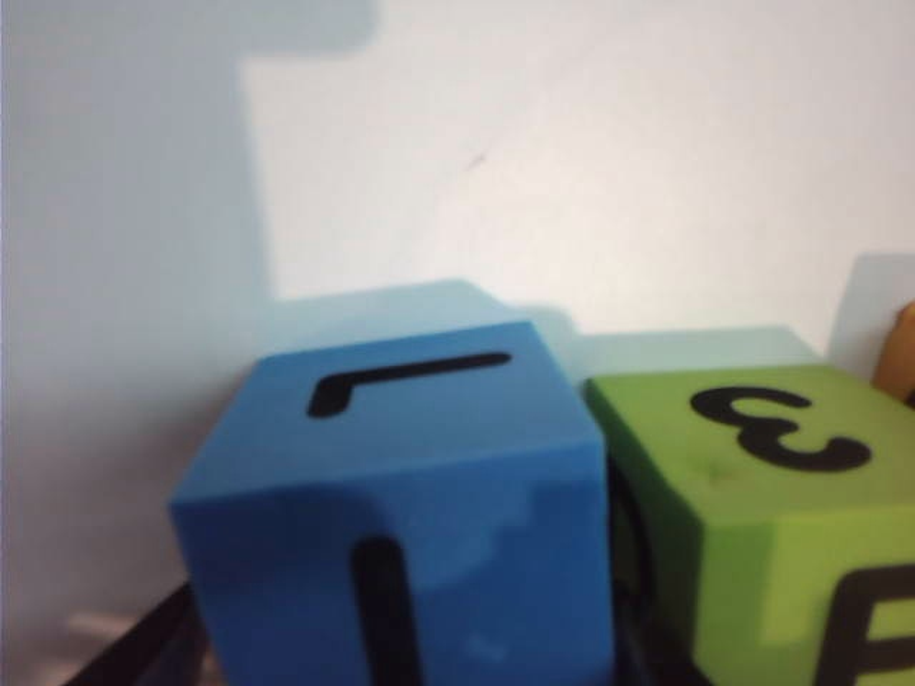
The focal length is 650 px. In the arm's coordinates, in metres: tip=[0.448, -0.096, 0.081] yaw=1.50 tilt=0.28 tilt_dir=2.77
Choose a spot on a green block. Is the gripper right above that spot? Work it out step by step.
Green block: pixel (759, 500)
Where the gripper would land: (406, 604)
Offset right in the image ≈ 0.045 m
Offset up in the image ≈ 0.021 m
Image right, in the arm's axes = (cos(yaw), sin(yaw)) = (cos(1.50), sin(1.50)) = (0.071, 0.997)
Image up, in the arm's axes = (-sin(yaw), cos(yaw)) = (-0.997, 0.071)
Move = offset right · image right + offset up · image up = 0.045 · (0.071, 0.997) + 0.021 · (-0.997, 0.071) = (-0.018, 0.046) m
Goal = tip + move = (0.448, -0.096) + (-0.018, 0.046) = (0.430, -0.050) m
Distance to move = √((-0.018)² + 0.046²) = 0.049 m
Lined up (within 0.02 m)? 0.049 ≥ 0.02, so no
